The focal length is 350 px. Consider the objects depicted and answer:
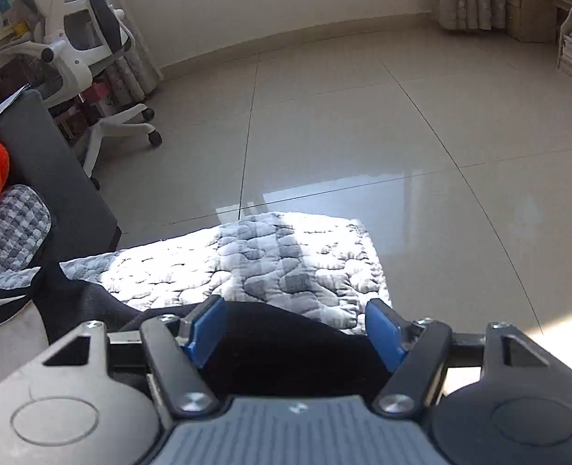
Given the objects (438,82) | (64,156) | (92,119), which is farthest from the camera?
(92,119)

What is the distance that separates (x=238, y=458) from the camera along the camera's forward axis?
0.043 meters

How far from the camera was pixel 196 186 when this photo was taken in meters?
1.075

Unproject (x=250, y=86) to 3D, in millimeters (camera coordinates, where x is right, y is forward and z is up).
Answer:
(-170, 1507, 682)

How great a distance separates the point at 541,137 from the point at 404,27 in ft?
4.043

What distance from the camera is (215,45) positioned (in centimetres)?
181.2

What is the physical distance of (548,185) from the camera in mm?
733

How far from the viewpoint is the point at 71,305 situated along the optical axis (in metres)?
0.242

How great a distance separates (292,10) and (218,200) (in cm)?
136.2

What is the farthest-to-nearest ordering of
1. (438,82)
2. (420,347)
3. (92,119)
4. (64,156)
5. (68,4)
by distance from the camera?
(92,119), (438,82), (68,4), (64,156), (420,347)

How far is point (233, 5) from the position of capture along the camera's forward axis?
163.9cm

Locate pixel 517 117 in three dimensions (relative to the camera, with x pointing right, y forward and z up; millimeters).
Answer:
(799, 947, 390)

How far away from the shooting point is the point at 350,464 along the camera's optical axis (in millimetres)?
42

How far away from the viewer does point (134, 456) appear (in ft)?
0.133

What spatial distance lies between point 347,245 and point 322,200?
642mm

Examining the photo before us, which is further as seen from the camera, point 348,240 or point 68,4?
point 68,4

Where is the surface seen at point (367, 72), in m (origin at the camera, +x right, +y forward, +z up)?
(0.355, 1.360, 0.695)

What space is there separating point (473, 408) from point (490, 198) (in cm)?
86.8

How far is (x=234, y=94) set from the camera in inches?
58.83

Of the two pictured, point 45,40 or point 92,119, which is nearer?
point 45,40

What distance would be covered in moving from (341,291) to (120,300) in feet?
0.580

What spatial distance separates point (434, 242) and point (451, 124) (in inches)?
19.83

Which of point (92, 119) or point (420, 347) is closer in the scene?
point (420, 347)
